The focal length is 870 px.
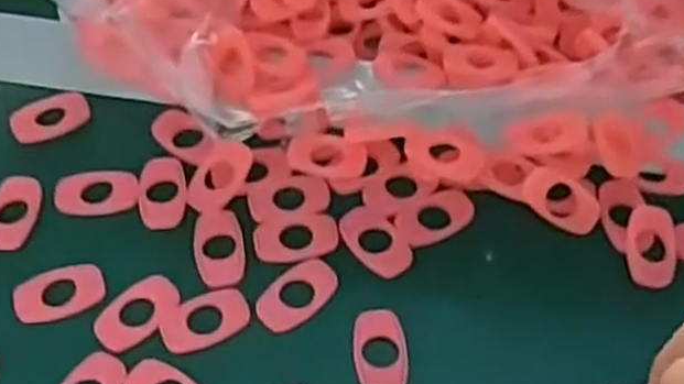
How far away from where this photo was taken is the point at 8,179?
0.353 m

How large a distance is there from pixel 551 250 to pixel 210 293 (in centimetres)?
13.2

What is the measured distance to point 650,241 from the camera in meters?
0.336

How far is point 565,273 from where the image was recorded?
33.4cm

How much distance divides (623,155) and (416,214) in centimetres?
8.9

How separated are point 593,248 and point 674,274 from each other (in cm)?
3.2

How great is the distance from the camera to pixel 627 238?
0.335 meters

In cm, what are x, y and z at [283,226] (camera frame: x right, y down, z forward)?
(-2.3, 1.3, 34.2)

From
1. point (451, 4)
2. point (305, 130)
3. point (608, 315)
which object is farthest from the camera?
point (451, 4)

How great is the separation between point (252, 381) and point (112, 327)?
56 mm

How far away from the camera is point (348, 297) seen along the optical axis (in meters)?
0.324

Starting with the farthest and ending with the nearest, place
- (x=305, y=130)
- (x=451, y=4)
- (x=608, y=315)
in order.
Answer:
(x=451, y=4)
(x=305, y=130)
(x=608, y=315)

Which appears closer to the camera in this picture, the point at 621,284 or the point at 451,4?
the point at 621,284

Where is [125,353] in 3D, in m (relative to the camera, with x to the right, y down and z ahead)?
(-0.077, 0.058, 0.312)

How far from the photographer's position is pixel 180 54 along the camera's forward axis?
1.215 ft

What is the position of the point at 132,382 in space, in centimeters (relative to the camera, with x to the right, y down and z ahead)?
(-7.3, 6.7, 30.6)

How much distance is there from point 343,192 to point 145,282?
0.277 feet

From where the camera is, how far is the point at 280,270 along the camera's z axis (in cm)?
33.1

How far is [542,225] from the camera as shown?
0.345 meters

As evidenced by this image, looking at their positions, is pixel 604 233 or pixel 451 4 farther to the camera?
pixel 451 4

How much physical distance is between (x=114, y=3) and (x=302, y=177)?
0.117m

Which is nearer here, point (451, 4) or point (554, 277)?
point (554, 277)

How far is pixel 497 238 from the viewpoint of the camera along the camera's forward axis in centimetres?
34.3
